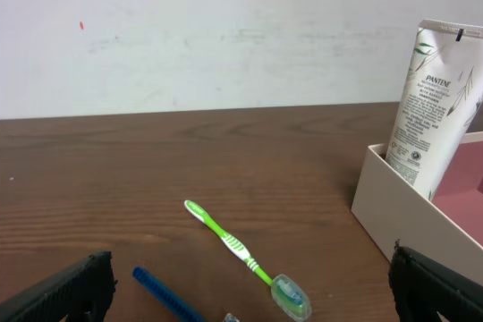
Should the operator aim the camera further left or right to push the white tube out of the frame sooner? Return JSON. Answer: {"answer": "left"}
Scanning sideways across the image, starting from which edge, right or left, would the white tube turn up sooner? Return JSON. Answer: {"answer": "right"}
